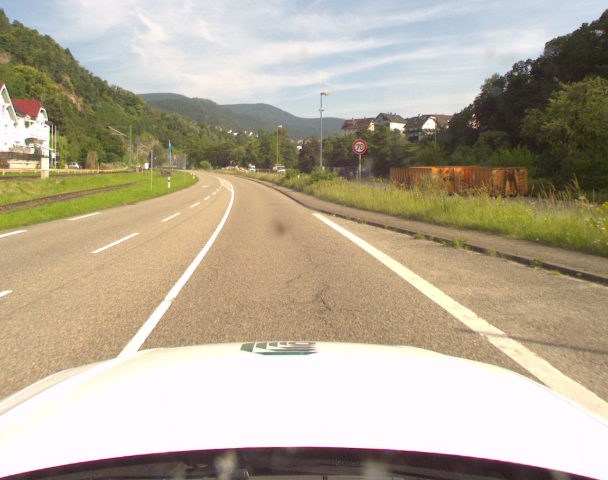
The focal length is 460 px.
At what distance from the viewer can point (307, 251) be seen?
9267 mm

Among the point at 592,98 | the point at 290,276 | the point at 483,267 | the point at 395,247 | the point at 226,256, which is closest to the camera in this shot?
the point at 290,276

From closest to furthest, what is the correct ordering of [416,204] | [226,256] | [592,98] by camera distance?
[226,256]
[416,204]
[592,98]

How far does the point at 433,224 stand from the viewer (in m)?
12.6

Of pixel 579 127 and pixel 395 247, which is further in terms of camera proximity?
pixel 579 127

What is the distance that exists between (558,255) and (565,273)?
113 centimetres

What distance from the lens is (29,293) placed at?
20.6 ft

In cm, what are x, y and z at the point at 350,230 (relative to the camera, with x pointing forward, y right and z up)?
(1239, 117, 28)

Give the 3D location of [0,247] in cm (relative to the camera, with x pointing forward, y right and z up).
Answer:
(1021, -696, -18)

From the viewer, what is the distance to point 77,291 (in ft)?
20.6

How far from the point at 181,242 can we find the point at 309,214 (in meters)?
7.38

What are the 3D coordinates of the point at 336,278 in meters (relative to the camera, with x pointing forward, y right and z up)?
(6.92, 0.44, -0.52)

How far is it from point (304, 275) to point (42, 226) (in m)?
11.8

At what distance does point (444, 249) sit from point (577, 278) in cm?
273

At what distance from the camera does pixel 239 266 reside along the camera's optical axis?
7973 mm

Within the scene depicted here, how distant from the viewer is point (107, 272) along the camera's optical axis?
754cm

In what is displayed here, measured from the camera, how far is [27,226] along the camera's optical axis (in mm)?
13924

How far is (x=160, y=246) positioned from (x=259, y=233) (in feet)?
9.42

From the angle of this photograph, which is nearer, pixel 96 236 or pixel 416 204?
pixel 96 236

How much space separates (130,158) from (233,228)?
208ft

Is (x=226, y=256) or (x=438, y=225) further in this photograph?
(x=438, y=225)

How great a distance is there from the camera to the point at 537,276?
7.00 metres

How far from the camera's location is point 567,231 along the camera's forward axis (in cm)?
893
